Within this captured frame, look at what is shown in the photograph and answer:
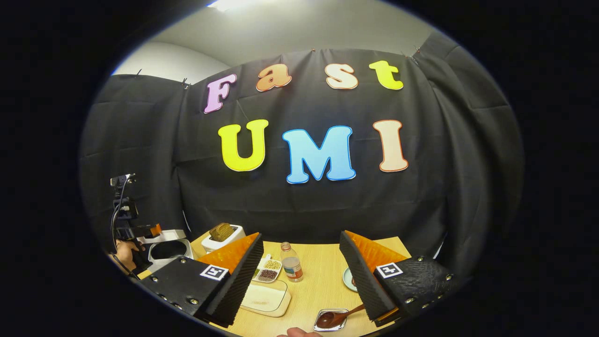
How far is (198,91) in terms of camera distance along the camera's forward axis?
0.74 metres

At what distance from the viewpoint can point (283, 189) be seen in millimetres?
757

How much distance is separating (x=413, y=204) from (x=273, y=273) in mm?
777

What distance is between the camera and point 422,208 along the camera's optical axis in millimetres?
604

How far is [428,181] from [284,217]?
0.82 metres

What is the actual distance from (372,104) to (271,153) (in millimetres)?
623

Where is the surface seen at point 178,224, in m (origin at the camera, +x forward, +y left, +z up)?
(0.755, 0.894, -0.444)

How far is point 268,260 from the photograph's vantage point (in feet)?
1.78

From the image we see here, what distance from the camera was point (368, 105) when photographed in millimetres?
669

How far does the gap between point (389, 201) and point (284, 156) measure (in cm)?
59.8

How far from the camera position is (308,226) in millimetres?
745

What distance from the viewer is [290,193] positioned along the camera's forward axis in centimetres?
75.2

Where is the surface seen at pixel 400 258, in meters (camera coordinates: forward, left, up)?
(0.073, -0.073, -0.072)

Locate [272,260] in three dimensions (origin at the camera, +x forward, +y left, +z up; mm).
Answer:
(540, 125, -440)

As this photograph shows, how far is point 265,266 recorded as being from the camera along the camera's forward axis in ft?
1.64

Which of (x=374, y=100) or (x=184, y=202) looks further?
(x=184, y=202)

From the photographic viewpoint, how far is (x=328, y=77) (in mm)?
702

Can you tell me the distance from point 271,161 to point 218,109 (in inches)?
21.81

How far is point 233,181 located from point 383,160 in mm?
813

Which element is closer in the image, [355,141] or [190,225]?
[355,141]
